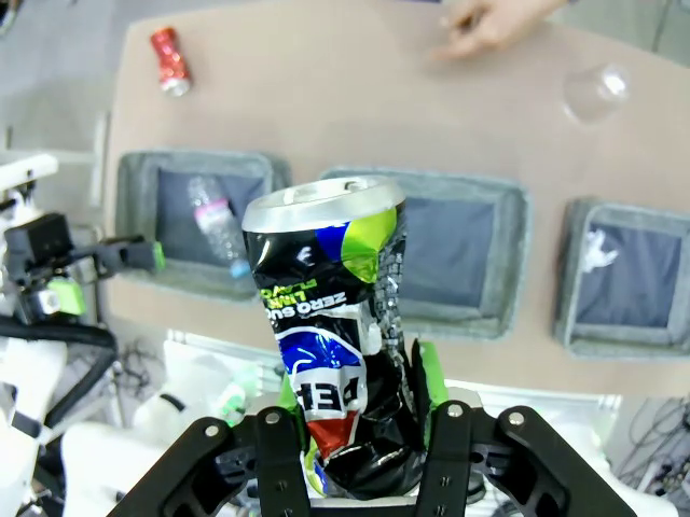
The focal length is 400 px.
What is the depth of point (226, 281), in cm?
64.4
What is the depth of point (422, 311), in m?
0.592
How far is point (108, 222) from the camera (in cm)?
68.9
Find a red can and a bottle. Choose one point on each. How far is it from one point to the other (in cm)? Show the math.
Red can: at (176, 80), depth ≈ 56.6 cm
Bottle: at (217, 221), depth ≈ 58.9 cm
Offset in the image plane ≈ 25.4 cm
Depth offset = 58.9 − 56.6 = 2.3 cm
Total distance = √(offset in the image plane² + depth offset²) = √(25.4² + 2.3²) = 25.5 cm
